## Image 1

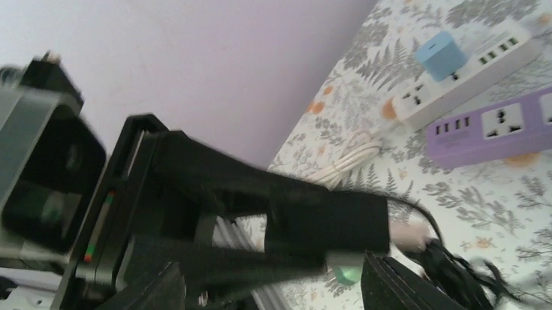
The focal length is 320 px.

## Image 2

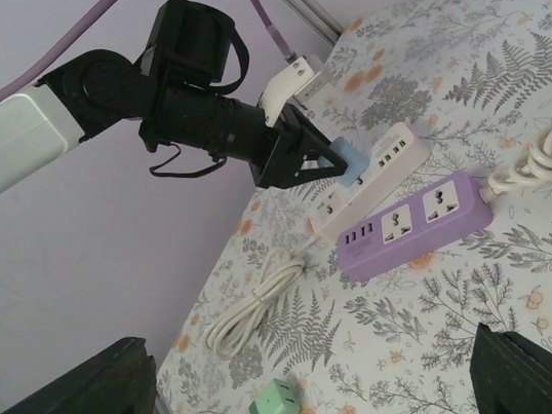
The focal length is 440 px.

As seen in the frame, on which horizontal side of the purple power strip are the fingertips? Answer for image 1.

Left

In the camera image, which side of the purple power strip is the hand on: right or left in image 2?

Left

